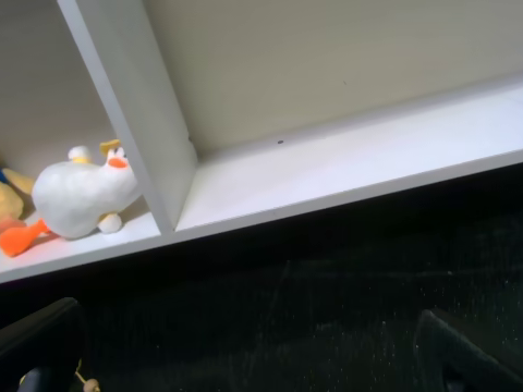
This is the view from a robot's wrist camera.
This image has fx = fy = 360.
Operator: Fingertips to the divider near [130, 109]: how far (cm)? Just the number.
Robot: 24
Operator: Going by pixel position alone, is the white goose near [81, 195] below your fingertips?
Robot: No
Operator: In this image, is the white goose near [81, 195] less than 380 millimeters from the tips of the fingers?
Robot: Yes
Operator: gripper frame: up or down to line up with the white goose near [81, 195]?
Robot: down
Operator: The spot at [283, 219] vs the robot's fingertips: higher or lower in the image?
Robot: Higher
